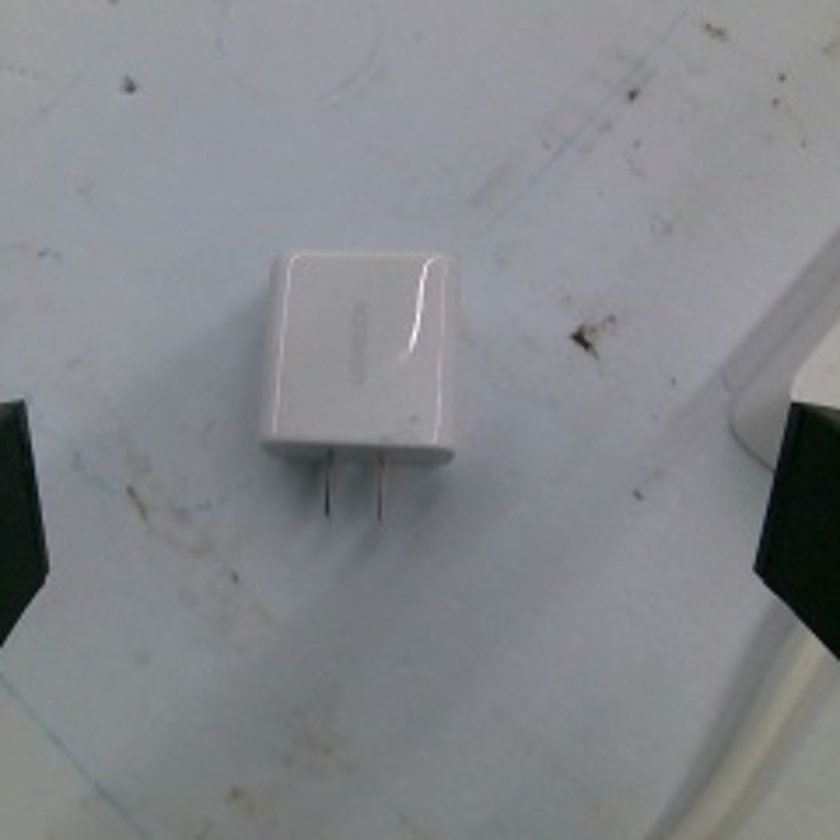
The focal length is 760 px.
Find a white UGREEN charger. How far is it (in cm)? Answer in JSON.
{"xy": [362, 341], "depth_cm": 18.0}
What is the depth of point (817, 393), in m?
0.166
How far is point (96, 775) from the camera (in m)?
0.189
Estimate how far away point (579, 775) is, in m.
0.180
